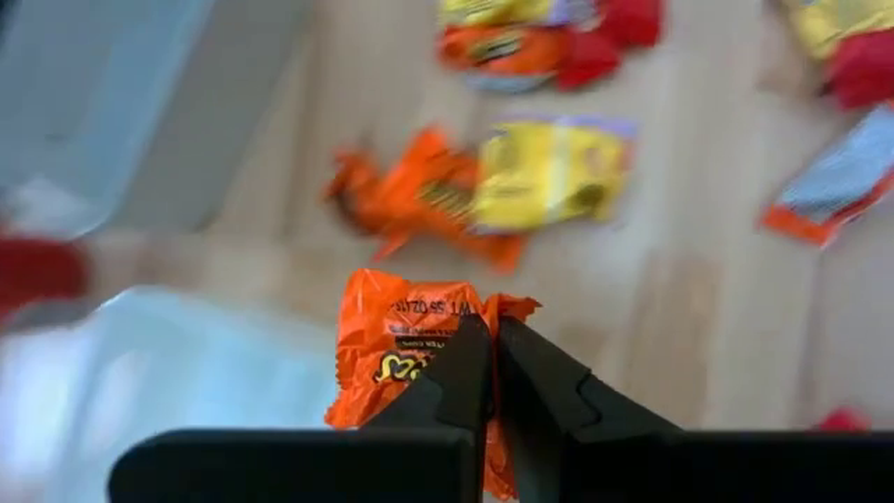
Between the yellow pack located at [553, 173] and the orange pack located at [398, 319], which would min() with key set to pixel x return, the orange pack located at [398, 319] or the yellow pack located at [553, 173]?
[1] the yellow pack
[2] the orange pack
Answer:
[2]
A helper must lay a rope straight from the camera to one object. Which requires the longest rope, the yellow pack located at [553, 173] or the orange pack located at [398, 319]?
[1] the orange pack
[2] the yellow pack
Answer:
[2]
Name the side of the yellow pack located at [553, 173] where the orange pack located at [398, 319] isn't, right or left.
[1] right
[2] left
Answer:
[1]
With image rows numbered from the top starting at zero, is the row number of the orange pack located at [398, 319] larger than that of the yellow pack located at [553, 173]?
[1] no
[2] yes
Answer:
[2]
